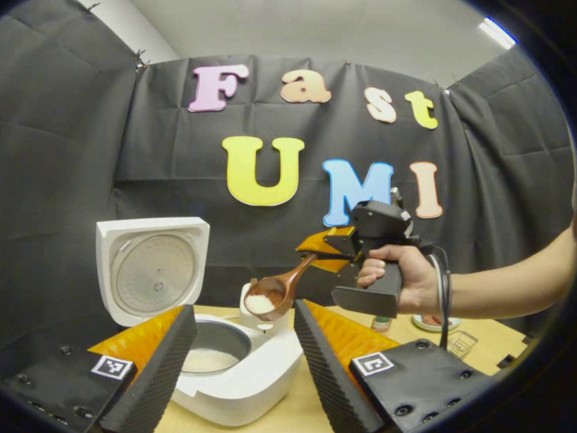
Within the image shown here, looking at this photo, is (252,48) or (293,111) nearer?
(293,111)

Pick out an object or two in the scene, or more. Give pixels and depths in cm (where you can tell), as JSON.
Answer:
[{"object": "wooden spoon", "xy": [275, 291]}, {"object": "rice cooker", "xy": [239, 376], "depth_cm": 26.6}, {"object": "desk", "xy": [282, 427]}]

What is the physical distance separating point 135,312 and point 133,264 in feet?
0.431

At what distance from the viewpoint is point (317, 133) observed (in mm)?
986

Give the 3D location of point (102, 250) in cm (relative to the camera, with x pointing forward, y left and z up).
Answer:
(25.9, 27.5, -6.4)

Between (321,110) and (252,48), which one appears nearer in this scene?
(321,110)

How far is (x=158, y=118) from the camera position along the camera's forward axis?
2.842ft

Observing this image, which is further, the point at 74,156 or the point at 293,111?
the point at 293,111

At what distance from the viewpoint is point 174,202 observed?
87.2cm

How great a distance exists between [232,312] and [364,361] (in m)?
0.908

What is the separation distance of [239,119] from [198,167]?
0.318 meters

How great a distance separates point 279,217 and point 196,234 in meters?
0.527

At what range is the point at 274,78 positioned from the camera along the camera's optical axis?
0.964 m

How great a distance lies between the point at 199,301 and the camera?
90.5 centimetres

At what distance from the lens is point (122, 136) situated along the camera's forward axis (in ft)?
2.637

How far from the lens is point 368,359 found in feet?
0.246

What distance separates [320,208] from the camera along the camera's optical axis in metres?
0.986

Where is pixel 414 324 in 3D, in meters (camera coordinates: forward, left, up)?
(0.663, -0.489, -0.439)
